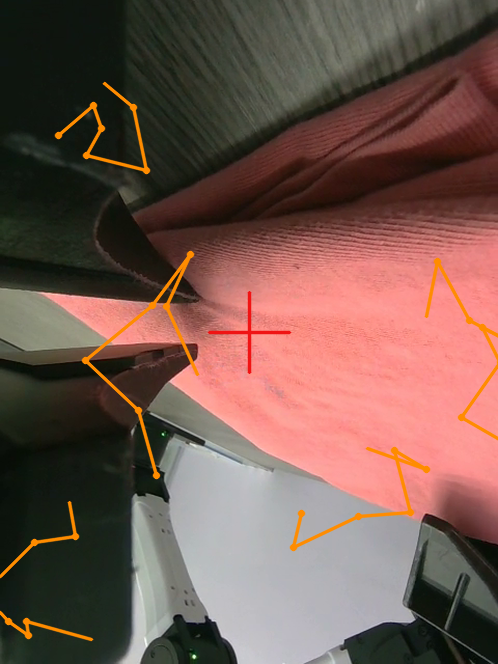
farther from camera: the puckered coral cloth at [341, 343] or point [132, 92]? the puckered coral cloth at [341, 343]
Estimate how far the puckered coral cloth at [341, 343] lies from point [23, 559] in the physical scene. 11.7 cm
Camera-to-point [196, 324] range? 16.0 cm
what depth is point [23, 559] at 2.9 cm
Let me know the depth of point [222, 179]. 9.7 cm
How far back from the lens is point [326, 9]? 6.1 cm
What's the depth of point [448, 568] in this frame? 21.2 cm
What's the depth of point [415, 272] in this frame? 8.7 cm
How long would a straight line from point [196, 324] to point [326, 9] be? 11.4 cm
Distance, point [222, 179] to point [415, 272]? 4.9 cm
